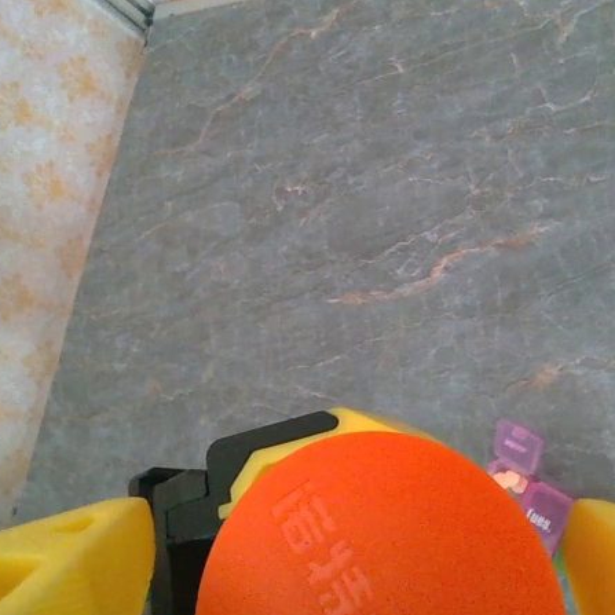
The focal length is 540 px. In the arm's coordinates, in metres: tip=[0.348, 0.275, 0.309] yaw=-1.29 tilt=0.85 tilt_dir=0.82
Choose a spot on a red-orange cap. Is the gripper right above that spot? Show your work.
Red-orange cap: pixel (376, 546)
Where the gripper would land: (361, 525)
Gap right in the picture ≈ 0.013 m
Gap up in the picture ≈ -0.001 m
Picture right, in the arm's axes = (cos(yaw), sin(yaw)) = (cos(-1.29), sin(-1.29)) = (0.277, -0.961)
Picture up, in the arm's axes = (-sin(yaw), cos(yaw)) = (0.961, 0.277)
Move = gap right × picture right + gap up × picture up = 0.013 × (0.277, -0.961) + (-0.001) × (0.961, 0.277) = (0.003, -0.013) m
Goal = tip + move = (0.348, 0.275) + (0.003, -0.013) = (0.351, 0.262) m
Distance to move = √(0.003² + (-0.013)²) = 0.013 m
Lined up (within 0.02 m)? 0.013 < 0.02, so yes
